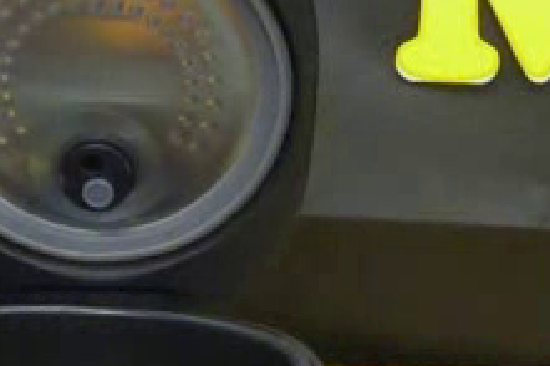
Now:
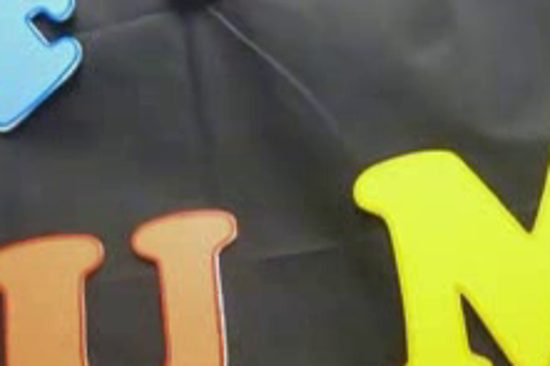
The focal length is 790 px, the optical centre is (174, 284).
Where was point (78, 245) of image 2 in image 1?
out of view
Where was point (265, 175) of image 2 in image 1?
out of view
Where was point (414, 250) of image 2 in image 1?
out of view
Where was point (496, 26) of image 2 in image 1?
out of view
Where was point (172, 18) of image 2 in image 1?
out of view
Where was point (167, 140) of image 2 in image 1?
out of view
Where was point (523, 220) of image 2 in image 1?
out of view
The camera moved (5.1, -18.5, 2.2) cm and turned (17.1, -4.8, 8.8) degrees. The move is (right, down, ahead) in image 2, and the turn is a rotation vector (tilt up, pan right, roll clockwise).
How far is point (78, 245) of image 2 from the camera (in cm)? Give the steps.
Match in image 1: out of view, so can't triangulate
Depth by eye ≈ 92.9 cm
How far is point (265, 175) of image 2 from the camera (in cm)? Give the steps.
Match in image 1: out of view, so can't triangulate
Depth by eye ≈ 86.6 cm
